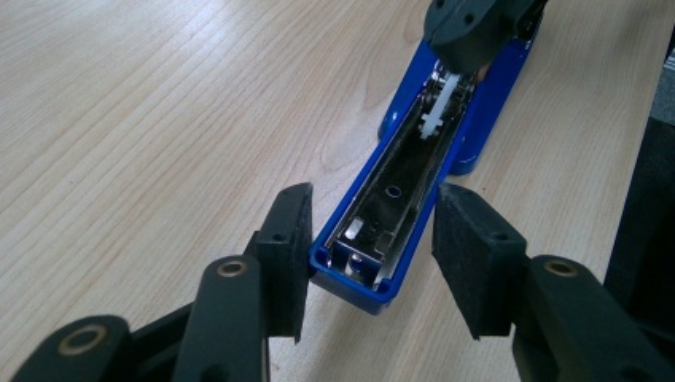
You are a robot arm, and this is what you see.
Q: Between the white plastic pusher at (x=436, y=112) and the spot at (x=440, y=31), what's closest to the camera? Tell me briefly.
A: The spot at (x=440, y=31) is nearer.
Q: The spot at (x=452, y=115) closer than 300 millimetres to the lens?
A: yes
Q: Distance of the spot at (x=448, y=89) from the lens? Tell me briefly.
A: 139 millimetres, roughly.
